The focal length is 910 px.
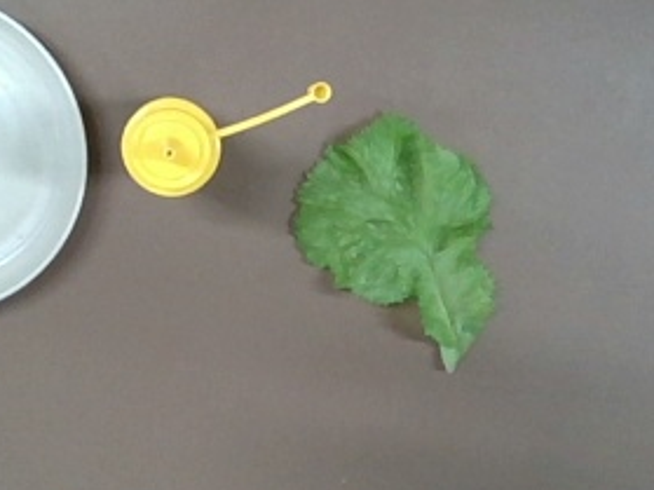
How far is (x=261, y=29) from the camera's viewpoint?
0.567m

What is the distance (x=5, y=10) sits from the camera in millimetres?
543

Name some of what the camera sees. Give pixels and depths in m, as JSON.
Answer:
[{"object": "lettuce", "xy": [402, 223], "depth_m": 0.586}]

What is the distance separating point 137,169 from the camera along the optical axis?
427mm

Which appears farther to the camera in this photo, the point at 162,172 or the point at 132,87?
the point at 132,87

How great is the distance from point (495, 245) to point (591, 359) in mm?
105

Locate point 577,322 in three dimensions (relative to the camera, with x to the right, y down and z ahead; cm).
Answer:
(16.7, 5.1, 62.9)

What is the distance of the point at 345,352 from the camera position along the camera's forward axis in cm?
61.0

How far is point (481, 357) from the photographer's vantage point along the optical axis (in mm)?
624

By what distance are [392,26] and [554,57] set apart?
107 millimetres

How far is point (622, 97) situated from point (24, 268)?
1.307ft

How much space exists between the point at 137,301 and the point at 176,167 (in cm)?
18.5

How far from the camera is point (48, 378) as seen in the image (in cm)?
58.5

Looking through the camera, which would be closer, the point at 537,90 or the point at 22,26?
the point at 22,26

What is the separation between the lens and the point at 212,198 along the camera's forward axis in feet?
1.905

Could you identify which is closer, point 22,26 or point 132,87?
point 22,26

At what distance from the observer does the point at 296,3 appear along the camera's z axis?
568 millimetres

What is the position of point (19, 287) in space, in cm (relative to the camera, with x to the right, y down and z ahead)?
(-19.9, 2.7, 57.2)
